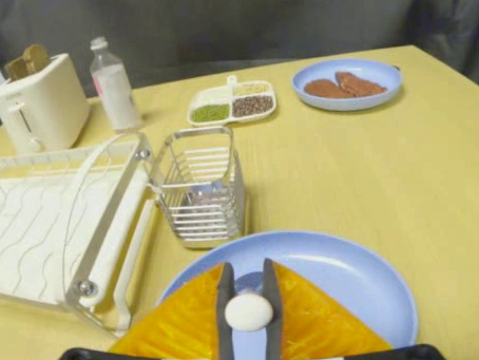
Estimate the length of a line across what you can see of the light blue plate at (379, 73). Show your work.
True span ≈ 20.9 cm
Opposite edges: (292, 84), (401, 84)
Span in pixels = 401 − 292 = 109 px
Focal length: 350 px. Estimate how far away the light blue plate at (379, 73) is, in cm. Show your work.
Depth = focal length × true span / span in pixels = 350 × 20.9 / 109 = 67.1 cm
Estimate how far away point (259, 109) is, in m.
0.606
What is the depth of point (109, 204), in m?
0.311
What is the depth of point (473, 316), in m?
0.212
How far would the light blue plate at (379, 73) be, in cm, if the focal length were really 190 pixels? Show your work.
Depth = focal length × true span / span in pixels = 190 × 20.9 / 109 = 36.4 cm
